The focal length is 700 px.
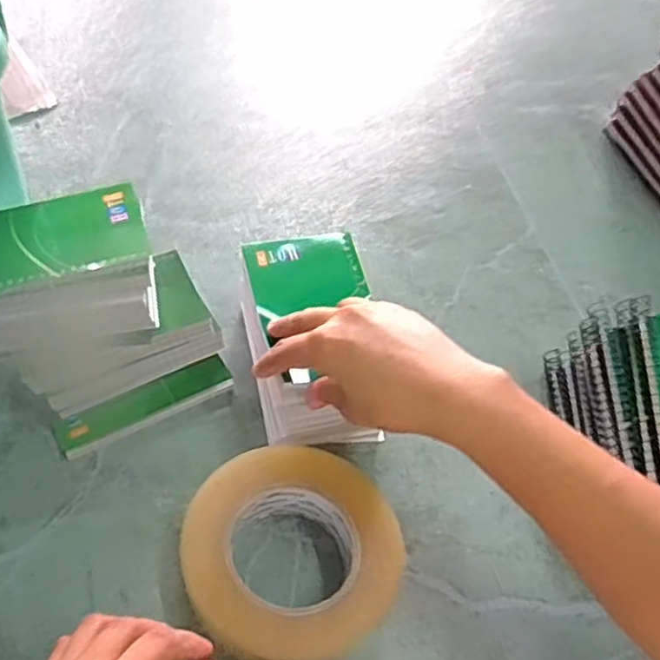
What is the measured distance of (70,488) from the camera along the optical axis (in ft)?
1.506

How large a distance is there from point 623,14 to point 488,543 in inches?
25.86

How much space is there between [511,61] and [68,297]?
0.556m

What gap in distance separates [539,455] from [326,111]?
1.509 ft

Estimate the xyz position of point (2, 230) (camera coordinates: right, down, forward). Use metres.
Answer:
(-0.216, -0.066, 0.449)

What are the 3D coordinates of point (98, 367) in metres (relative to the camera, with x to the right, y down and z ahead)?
(-0.157, 0.025, 0.459)

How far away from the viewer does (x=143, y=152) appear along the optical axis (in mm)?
651

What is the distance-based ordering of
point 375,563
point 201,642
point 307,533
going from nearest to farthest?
point 201,642, point 375,563, point 307,533

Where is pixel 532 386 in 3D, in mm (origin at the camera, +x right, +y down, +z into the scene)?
(153, 44, 550)

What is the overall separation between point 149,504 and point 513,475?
246mm

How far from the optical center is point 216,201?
62.6 cm

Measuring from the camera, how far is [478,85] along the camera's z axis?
0.756m

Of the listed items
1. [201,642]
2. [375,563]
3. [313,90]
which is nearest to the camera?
[201,642]

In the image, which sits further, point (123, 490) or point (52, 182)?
point (52, 182)

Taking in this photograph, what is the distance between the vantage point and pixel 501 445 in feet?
1.131

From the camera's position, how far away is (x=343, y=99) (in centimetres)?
71.1

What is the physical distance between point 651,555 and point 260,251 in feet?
1.018

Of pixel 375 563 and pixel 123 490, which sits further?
pixel 123 490

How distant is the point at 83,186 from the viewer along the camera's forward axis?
2.009ft

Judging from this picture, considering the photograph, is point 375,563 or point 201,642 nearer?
point 201,642

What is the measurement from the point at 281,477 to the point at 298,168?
338 mm

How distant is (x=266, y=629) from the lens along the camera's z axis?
374mm

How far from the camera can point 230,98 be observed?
2.313ft
